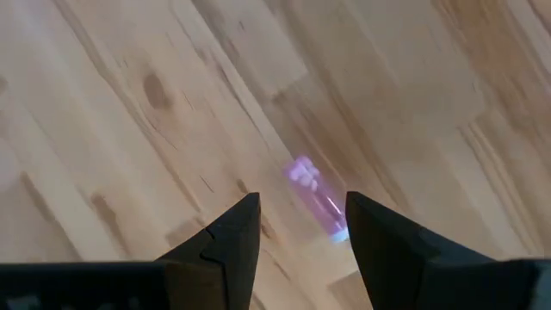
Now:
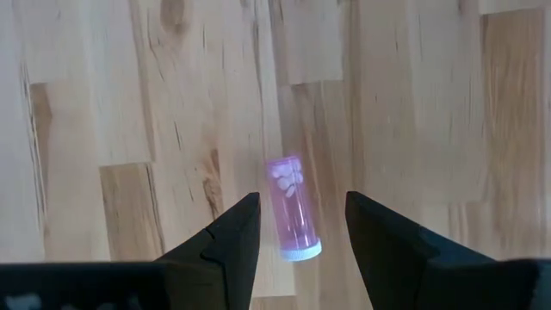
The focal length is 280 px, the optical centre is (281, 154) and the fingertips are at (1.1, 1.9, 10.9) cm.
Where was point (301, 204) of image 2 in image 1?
[328, 192]
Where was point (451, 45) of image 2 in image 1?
out of view
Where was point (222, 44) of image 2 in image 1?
[204, 98]
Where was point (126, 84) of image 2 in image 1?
[152, 165]
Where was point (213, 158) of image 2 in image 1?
[242, 188]
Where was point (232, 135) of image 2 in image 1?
[247, 162]
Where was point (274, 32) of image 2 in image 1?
[237, 67]
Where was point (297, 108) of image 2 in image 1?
[285, 114]
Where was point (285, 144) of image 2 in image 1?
[290, 148]
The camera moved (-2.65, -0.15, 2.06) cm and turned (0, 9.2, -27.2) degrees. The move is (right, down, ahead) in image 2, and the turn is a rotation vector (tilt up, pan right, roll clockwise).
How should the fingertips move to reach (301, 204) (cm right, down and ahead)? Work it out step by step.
In image 1: (328, 192)
Lens distortion: small
Without the rotation = (328, 192) rotated by (0, -9.2, 27.2) degrees = (262, 198)
Shift in x = 262 - 301 = -39 px
Pixels from centre = 262 - 281 = -19 px
Depth = (focal length × move right - pixels from centre × move ahead) / shift = (280 × (-2.65) - (-19) × 2.06) / (-39) = (-742 - (-39.14)) / (-39) = -702.86 / (-39) = 18.0 cm
Right of the camera = (x - centre x) × depth / focal length = (301 - 281) × 18.0 / 280 = 1.3 cm
Down from the camera = (y - centre y) × depth / focal length = (204 - 154) × 18.0 / 280 = 3.2 cm
From the fingertips = (right, down, depth) - fingertips = (1.3, 3.2, 18.0) - (1.1, 1.9, 10.9) = (0.2, 1.3, 7.1) cm
Between the fingers? no
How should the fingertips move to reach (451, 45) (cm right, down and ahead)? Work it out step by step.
In image 1: out of view, so can't triangulate
Estimated depth ≈ 17.6 cm
Right of the camera ≈ 10.9 cm
Down from the camera ≈ -7.0 cm
From the fingertips = (right, down, depth) - fingertips = (10.9, -7.0, 17.6) - (1.1, 1.9, 10.9) = (9.8, -8.9, 6.7) cm
Between the fingers? no
